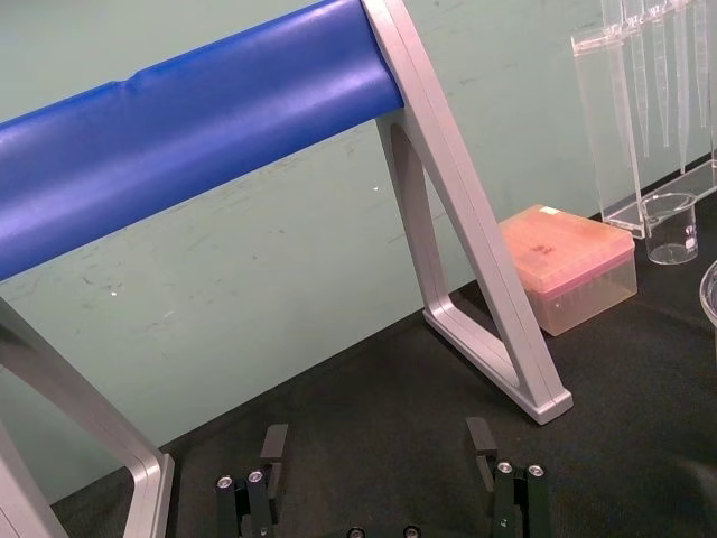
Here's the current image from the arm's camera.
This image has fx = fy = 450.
**Question:** What is the depth value of the spot at 290,92? No need to be exact. Reply in plain English.
**Answer:** About 8 inches from the camera.

**Question:** What is the depth value of the spot at 215,138? No need to be exact. Reply in plain English.
**Answer:** About 8 inches from the camera.

**Question:** What is the depth value of the spot at 96,363? No need to be exact. Reply in plain English.
**Answer:** About 25 inches from the camera.

**Question:** What is the depth value of the spot at 381,87? No need to be exact. Reply in plain English.
**Answer:** About 9 inches from the camera.

**Question:** What is the depth value of the spot at 344,247? No need to be exact. Reply in plain English.
**Answer:** About 27 inches from the camera.

